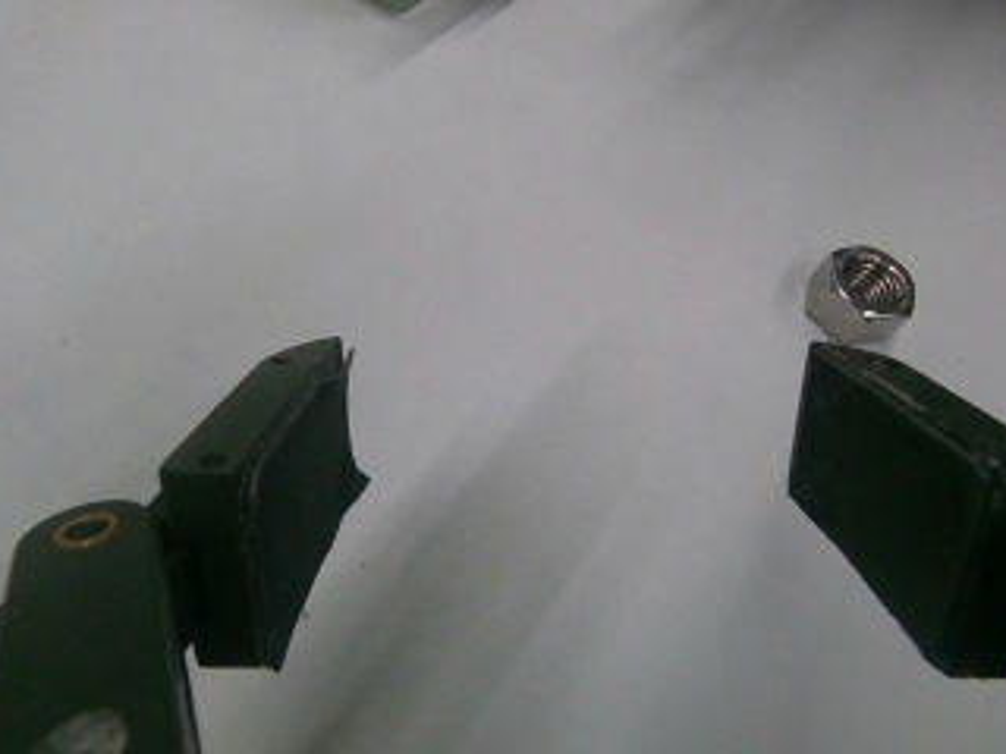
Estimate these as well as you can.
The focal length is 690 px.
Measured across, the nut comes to 23mm.
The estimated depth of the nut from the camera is 160mm.
